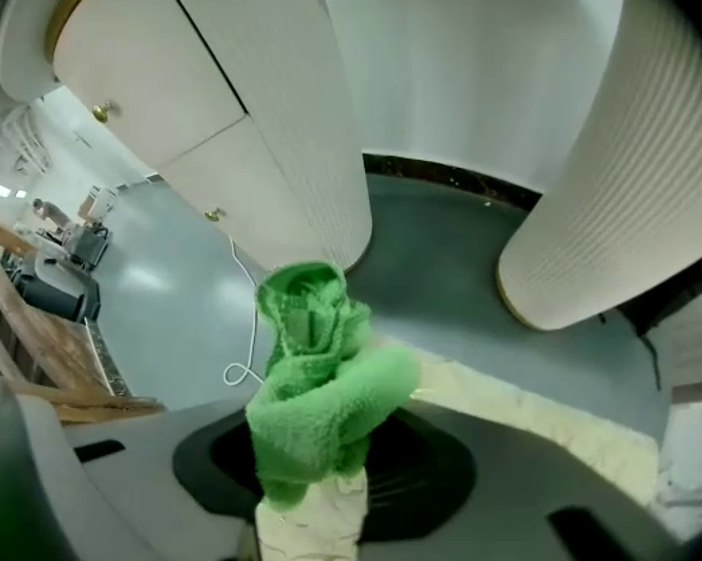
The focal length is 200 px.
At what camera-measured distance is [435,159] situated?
625 mm

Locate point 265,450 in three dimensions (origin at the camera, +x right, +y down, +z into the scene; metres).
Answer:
(-0.031, 0.066, 0.059)

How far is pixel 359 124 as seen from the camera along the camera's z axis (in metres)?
0.588

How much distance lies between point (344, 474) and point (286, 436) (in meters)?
0.037

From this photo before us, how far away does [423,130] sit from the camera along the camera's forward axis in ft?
1.809

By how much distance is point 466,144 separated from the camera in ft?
1.771

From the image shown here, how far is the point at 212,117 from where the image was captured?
15.0 cm

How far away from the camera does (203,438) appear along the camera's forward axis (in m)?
0.046

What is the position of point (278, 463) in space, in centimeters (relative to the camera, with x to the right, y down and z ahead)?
(-2.6, 7.2, 5.9)

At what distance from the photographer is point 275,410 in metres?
0.063

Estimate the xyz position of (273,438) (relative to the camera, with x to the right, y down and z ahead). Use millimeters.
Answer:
(-27, 58, 59)

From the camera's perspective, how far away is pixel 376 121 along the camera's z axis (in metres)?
0.565

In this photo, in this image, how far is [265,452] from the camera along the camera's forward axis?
0.059 metres
